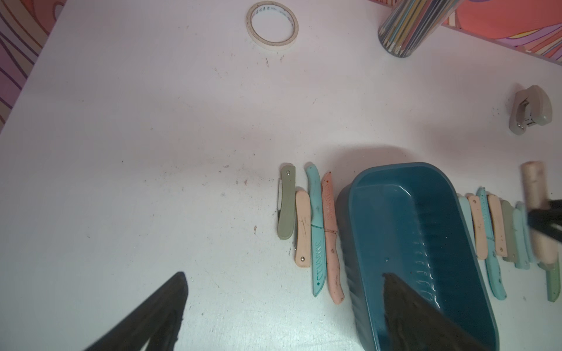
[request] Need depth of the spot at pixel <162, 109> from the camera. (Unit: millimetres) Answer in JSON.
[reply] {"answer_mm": 281}
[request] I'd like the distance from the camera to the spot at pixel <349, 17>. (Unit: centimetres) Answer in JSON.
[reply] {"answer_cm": 39.2}
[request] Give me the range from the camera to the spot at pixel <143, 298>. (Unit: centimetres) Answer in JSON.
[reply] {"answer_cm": 22.9}
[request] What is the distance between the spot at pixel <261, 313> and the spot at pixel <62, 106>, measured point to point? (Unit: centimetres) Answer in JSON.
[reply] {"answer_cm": 36.3}
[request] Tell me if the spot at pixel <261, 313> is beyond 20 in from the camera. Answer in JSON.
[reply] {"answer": false}
